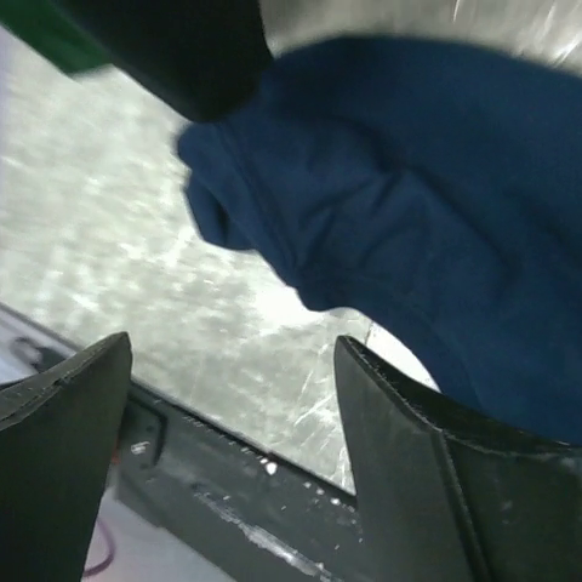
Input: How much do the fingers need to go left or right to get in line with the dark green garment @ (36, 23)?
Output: Left by 129 millimetres
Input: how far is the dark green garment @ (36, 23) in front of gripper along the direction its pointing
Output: Around 235 millimetres
